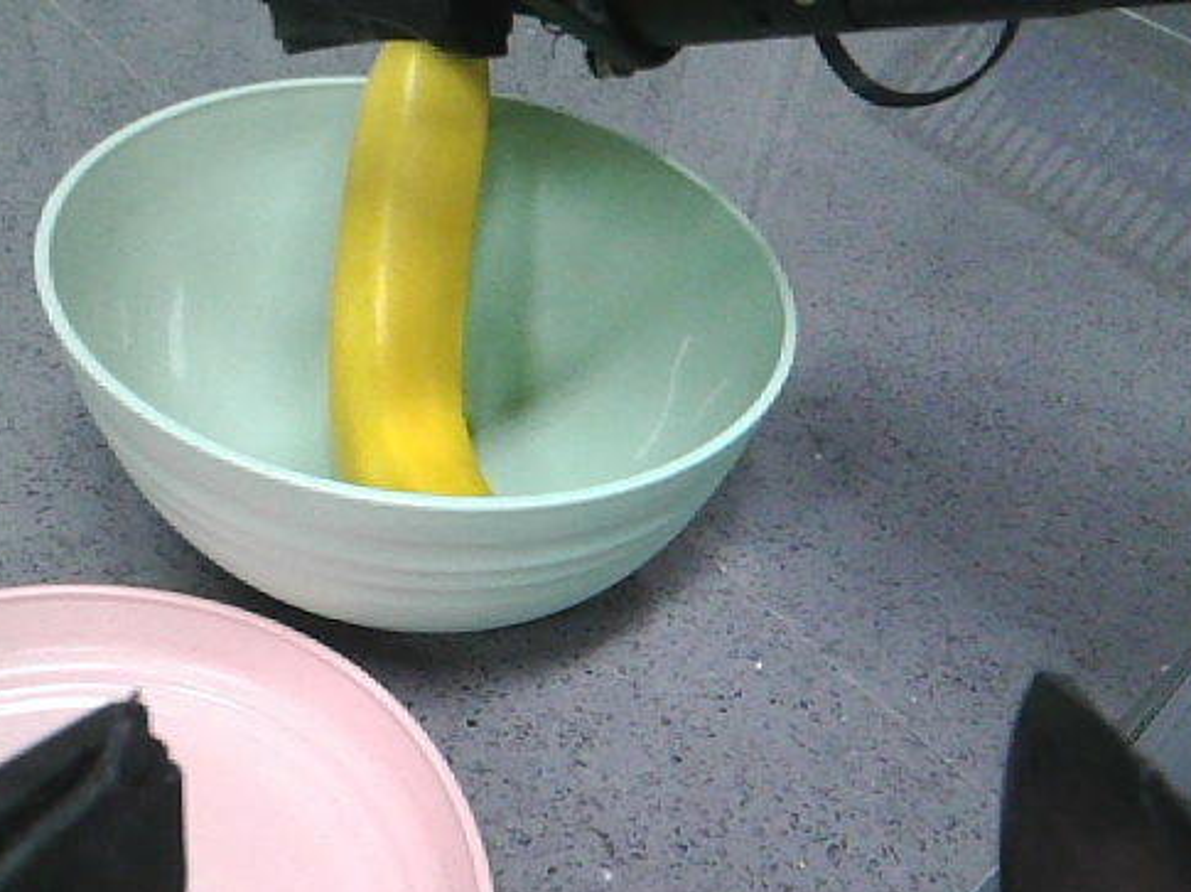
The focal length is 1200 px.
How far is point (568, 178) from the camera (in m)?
0.395
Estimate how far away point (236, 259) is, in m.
0.381
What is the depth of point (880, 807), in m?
0.338
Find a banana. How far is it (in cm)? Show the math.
Location: (406, 271)
Opposite edges: (336, 269), (469, 268)
Span in pixels = √((469 - 336)² + (269 - 268)²) = 133 px
Real span ≈ 3.8 cm
Distance = focal length × real span / span in pixels = 1200 × 3.8 / 133 = 34.3 cm
